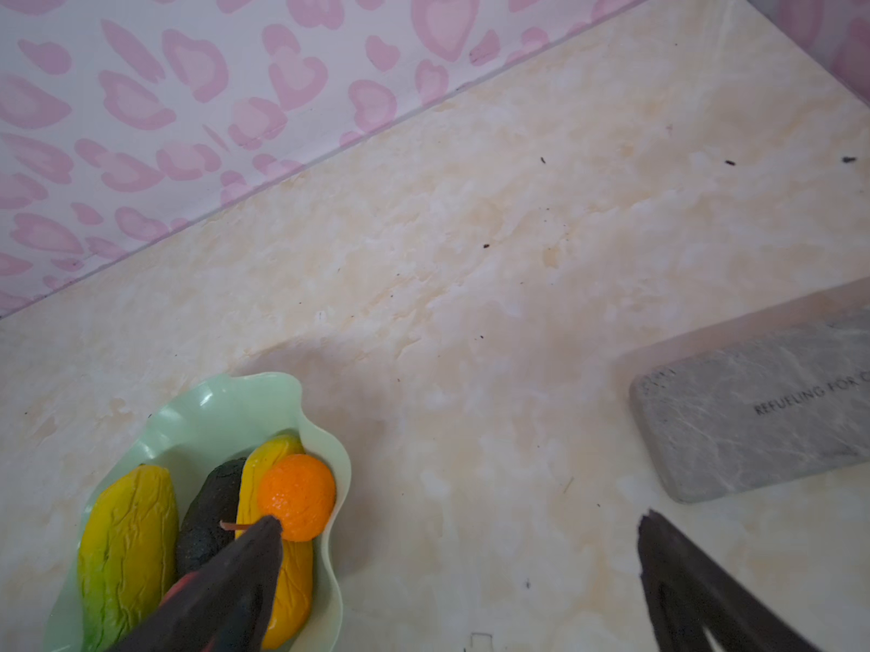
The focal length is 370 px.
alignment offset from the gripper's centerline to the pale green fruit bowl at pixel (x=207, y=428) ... left 0.195 m / down 0.111 m
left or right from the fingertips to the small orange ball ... left
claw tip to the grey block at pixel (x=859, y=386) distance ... 0.214 m
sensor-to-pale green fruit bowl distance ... 0.291 m
